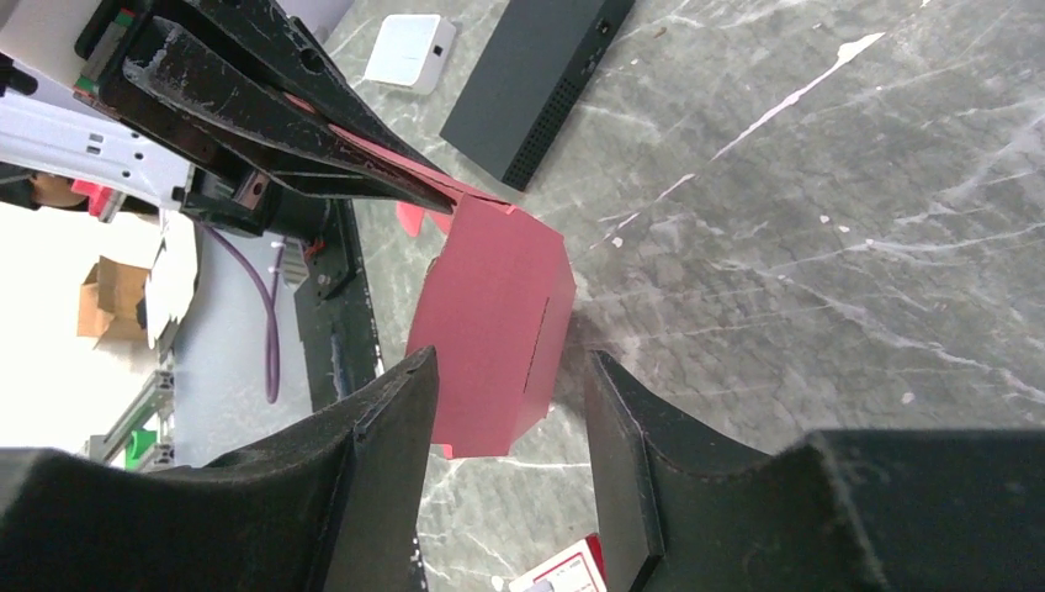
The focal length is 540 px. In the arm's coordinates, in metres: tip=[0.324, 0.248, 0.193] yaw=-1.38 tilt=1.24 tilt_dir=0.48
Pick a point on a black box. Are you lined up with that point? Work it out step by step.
Black box: at (553, 33)
Going straight down, the gripper lands at: (739, 399)
Error right in the picture ~ -0.096 m
Error up in the picture ~ 0.263 m
Picture right, in the arm's axes = (cos(yaw), sin(yaw)) = (cos(-1.38), sin(-1.38)) = (0.190, -0.982)
Picture up, in the arm's axes = (-sin(yaw), cos(yaw)) = (0.982, 0.190)
Move = error right * picture right + error up * picture up = -0.096 * (0.190, -0.982) + 0.263 * (0.982, 0.190) = (0.240, 0.144) m
Target = tip + move = (0.324, 0.248) + (0.240, 0.144) = (0.564, 0.392) m
Distance to move = sqrt(0.240**2 + 0.144**2) = 0.280 m
Lined up (within 0.02 m)? 0.280 >= 0.02, so no
